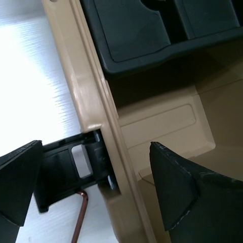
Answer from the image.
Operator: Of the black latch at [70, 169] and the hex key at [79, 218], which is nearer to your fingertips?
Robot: Pretty sure it's the black latch.
